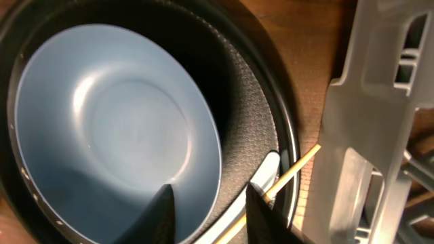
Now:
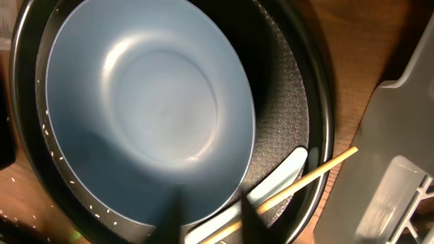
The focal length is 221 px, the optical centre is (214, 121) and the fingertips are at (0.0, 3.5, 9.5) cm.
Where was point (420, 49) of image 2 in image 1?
[351, 49]
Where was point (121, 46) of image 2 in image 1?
[88, 81]
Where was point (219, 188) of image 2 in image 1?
[200, 202]
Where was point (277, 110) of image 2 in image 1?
[244, 120]
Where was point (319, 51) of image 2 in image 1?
[268, 60]
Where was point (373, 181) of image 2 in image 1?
[336, 174]
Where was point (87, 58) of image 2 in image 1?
[56, 97]
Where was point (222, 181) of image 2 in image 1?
[203, 195]
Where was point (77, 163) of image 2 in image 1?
[59, 202]
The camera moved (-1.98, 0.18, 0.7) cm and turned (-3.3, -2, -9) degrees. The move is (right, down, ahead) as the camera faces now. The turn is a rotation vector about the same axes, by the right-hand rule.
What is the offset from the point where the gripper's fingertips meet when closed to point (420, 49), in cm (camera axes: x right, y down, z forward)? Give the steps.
Match in image 1: (351, 49)
Lens distortion: small
With the camera's turn undone = (351, 49) rotated by (3.3, 2, 9) degrees = (376, 57)
Disparity in x = 376 - 420 = -44 px
Pixels from centre = 376 - 214 = 162 px
Depth = (focal length * move right - pixels from centre * move ahead) / disparity = (221 * (-1.98) - 162 * 0.7) / (-44) = (-437.58 - 113.4) / (-44) = -550.98 / (-44) = 12.5 cm
Right of the camera = (x - centre x) * depth / focal length = (420 - 214) * 12.5 / 221 = 11.7 cm
Down from the camera = (y - centre y) * depth / focal length = (49 - 121) * 12.5 / 221 = -4.1 cm
Offset = (right, down, depth) - fingertips = (11.7, -4.1, 12.5) - (0.0, 3.5, 9.5) = (11.7, -7.6, 3.0) cm
Between the fingers? no
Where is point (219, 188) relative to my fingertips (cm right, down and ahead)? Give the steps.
Match in image 1: (200, 202)
Lens distortion: small
With the camera's turn undone = (200, 202) rotated by (3.3, 2, 9) degrees = (197, 185)
Disparity in x = 197 - 219 = -22 px
Pixels from centre = 197 - 214 = -17 px
Depth = (focal length * move right - pixels from centre * move ahead) / disparity = (221 * (-1.98) - (-17) * 0.7) / (-22) = (-437.58 - (-11.9)) / (-22) = -425.68 / (-22) = 19.3 cm
Right of the camera = (x - centre x) * depth / focal length = (219 - 214) * 19.3 / 221 = 0.4 cm
Down from the camera = (y - centre y) * depth / focal length = (188 - 121) * 19.3 / 221 = 5.9 cm
Offset = (right, down, depth) - fingertips = (0.4, 5.9, 19.3) - (0.0, 3.5, 9.5) = (0.4, 2.4, 9.8) cm
Between the fingers? no
